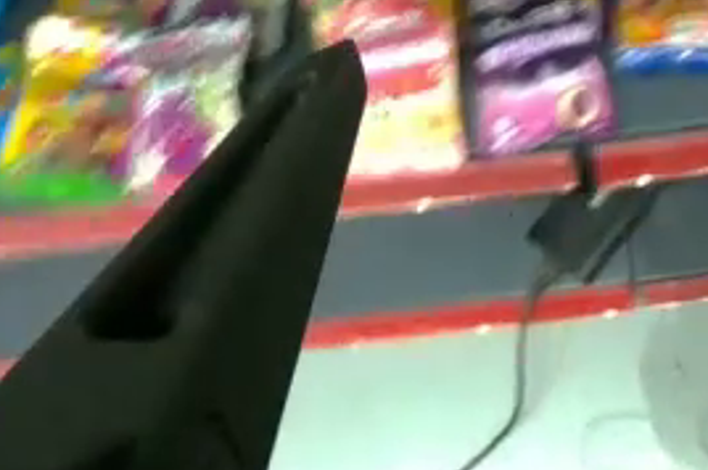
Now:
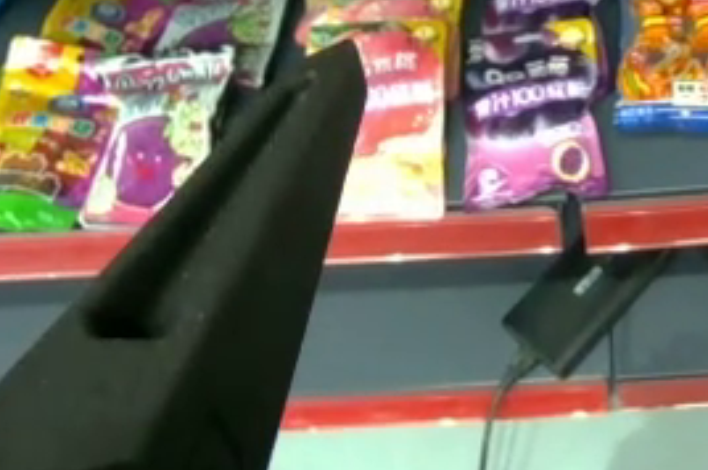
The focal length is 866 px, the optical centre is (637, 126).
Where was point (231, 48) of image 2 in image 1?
[247, 15]
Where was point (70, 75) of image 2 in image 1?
[94, 52]
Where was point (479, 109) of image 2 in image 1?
[488, 60]
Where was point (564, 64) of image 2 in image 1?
[565, 9]
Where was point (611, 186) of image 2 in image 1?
[621, 125]
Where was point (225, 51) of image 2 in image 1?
[242, 18]
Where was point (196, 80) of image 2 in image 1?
[218, 49]
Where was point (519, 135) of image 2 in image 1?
[529, 83]
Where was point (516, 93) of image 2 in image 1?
[522, 42]
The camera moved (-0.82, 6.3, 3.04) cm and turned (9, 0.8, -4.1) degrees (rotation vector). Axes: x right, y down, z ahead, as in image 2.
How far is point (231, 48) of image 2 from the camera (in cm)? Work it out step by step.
In image 1: (247, 15)
Lens distortion: small
Without the rotation = (247, 15) rotated by (-9, -0.8, 4.1) degrees = (241, 123)
Shift in y = 123 - 48 = 75 px
Pixels from centre = 123 - 126 = -3 px
Depth = (focal length * move down - pixels from centre * move ahead) / shift = (866 * 6.3 - (-3) * 3.04) / 75 = (5455.8 - (-9.12)) / 75 = 5464.92 / 75 = 72.9 cm
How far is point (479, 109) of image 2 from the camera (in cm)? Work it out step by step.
In image 1: (488, 60)
Lens distortion: small
Without the rotation = (488, 60) rotated by (-9, -0.8, 4.1) degrees = (476, 185)
Shift in y = 185 - 109 = 76 px
Pixels from centre = 185 - 126 = 59 px
Depth = (focal length * move down - pixels from centre * move ahead) / shift = (866 * 6.3 - 59 * 3.04) / 76 = (5455.8 - 179.36) / 76 = 5276.44 / 76 = 69.4 cm
